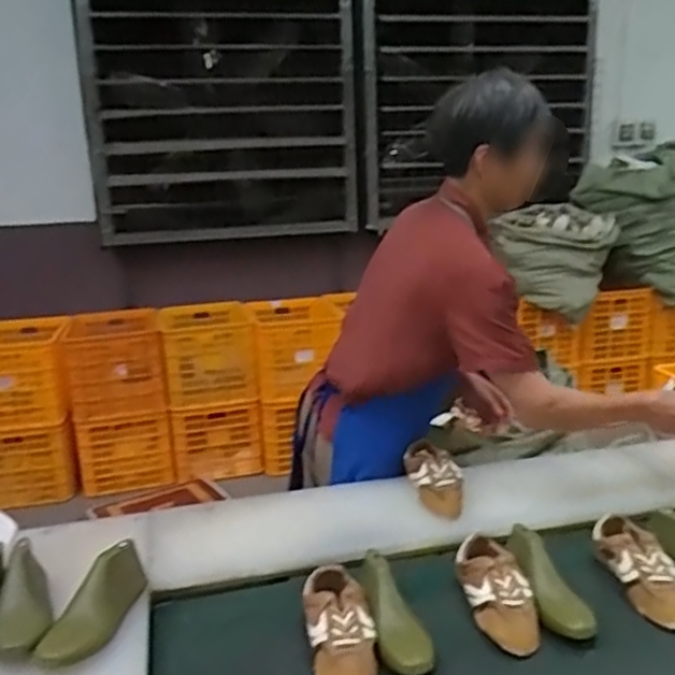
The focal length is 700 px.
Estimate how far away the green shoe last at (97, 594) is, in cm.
99.1
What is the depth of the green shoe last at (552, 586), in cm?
108.6
